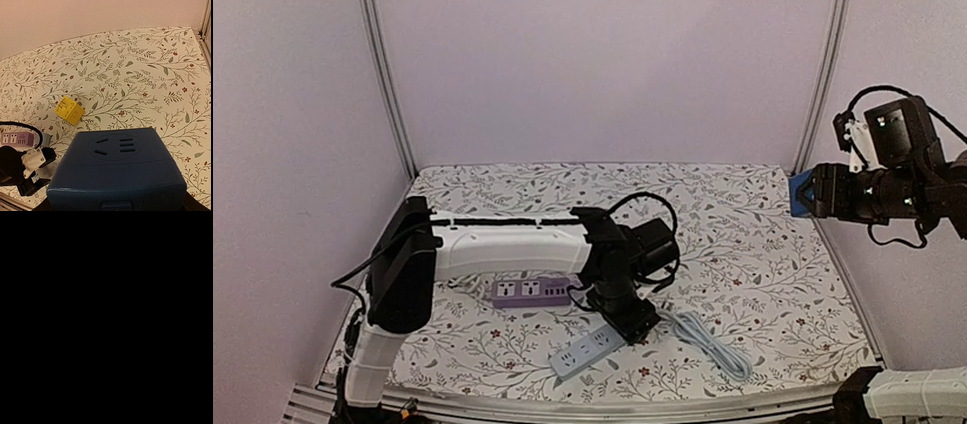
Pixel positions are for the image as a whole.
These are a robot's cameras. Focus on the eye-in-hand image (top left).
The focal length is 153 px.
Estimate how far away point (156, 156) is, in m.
0.07
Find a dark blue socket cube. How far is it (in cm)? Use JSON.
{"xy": [116, 165], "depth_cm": 6.6}
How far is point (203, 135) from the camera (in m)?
0.38
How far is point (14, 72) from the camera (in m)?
0.65
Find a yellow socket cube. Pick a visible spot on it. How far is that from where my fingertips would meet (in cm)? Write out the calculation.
Where the fingertips would meet: at (118, 184), depth ≈ 9.3 cm
Yellow socket cube: at (69, 110), depth ≈ 41.9 cm
Forward = object depth - fingertip depth = 41.9 - 9.3 = 32.6 cm
Right of the fingertips ≈ -13.5 cm
Down from the fingertips ≈ -4.1 cm
Distance = sqrt(forward^2 + right^2 + down^2) = sqrt(32.6^2 + (-13.5)^2 + (-4.1)^2) = 35.5 cm
